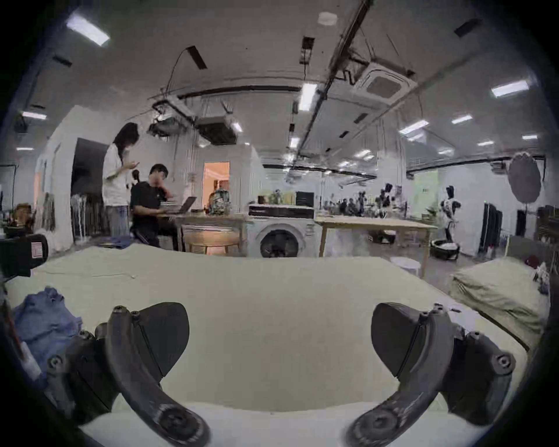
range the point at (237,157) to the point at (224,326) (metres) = 6.6
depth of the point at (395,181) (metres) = 5.3
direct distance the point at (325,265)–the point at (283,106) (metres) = 7.1
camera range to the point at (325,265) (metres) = 0.9
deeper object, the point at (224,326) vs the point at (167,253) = point at (167,253)
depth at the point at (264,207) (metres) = 1.4
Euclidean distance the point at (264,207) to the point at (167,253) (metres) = 0.9
